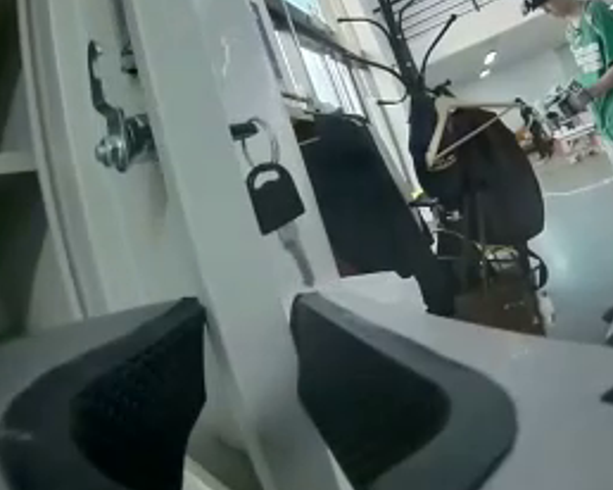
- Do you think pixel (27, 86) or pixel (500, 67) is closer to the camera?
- Pixel (27, 86)
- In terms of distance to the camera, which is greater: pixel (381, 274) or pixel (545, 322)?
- Pixel (545, 322)
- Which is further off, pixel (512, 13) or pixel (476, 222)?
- Pixel (512, 13)
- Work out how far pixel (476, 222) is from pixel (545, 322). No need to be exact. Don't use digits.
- Thirty-seven centimetres
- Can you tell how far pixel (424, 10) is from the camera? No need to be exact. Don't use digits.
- Five hundred centimetres
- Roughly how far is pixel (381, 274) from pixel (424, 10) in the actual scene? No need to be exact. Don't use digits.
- Five hundred ninety-eight centimetres
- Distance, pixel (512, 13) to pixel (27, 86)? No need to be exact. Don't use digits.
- Six hundred forty-three centimetres
